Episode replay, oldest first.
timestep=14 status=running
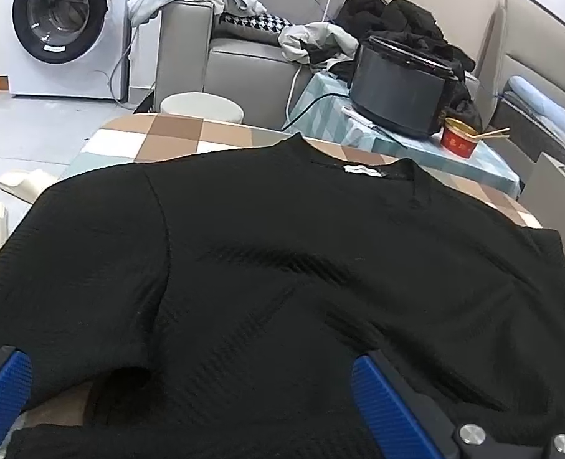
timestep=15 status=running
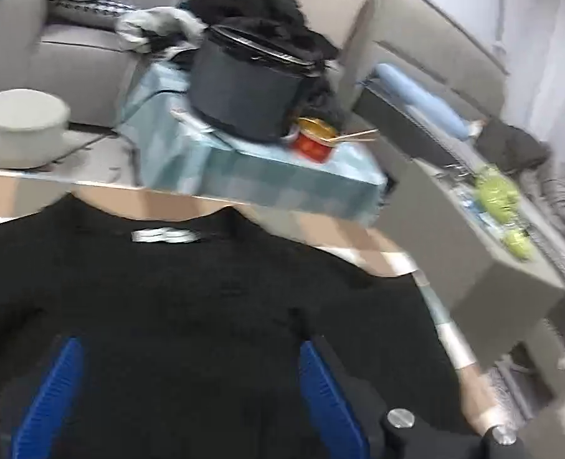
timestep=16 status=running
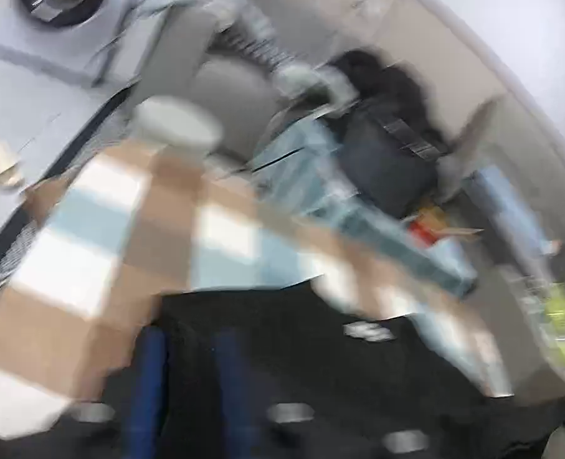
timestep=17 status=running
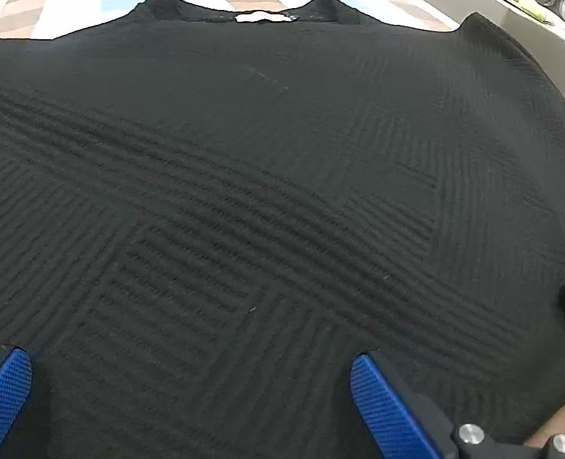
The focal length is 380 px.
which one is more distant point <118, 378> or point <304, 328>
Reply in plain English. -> As for point <118, 378> and point <304, 328>, the farther away is point <304, 328>.
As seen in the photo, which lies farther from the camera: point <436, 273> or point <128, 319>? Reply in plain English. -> Comparing how far point <436, 273> and point <128, 319> are from the camera, the farther is point <436, 273>.
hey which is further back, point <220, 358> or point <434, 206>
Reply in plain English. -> Of point <220, 358> and point <434, 206>, the more distant from the viewpoint is point <434, 206>.
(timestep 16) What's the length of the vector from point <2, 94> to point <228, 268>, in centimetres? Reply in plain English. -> Point <228, 268> lies at a distance from point <2, 94> of about 152.3 centimetres.
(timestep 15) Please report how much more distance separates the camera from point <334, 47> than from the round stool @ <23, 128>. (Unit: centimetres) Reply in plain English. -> Along the viewing axis, point <334, 47> lies beyond the round stool @ <23, 128> by 95.3 centimetres.
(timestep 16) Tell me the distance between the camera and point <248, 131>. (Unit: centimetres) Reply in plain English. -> Looking through the camera, point <248, 131> is about 163.6 centimetres away.
